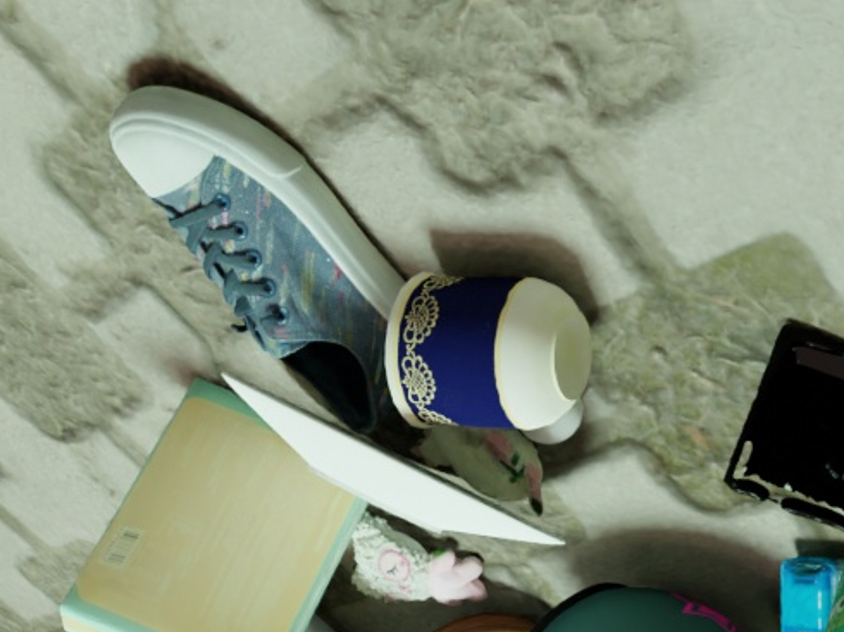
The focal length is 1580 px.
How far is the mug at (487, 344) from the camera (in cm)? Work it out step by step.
Edge pixels: (383, 353), (591, 353)
Actual span ≈ 11.3 cm
Span in the image = 591 - 383 = 208 px
Distance from the camera = focal length × actual span / span in the image = 1580 × 11.3 / 208 = 85.8 cm
